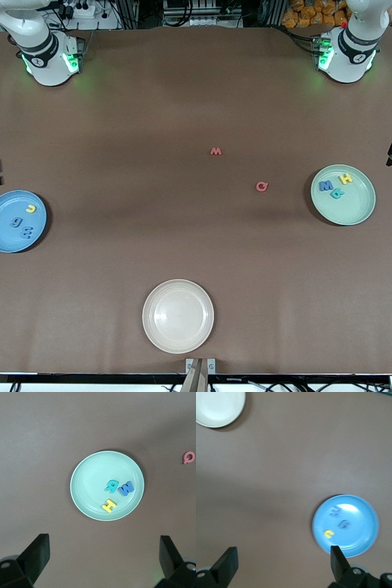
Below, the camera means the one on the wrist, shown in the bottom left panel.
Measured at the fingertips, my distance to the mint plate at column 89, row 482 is 0.361 meters.
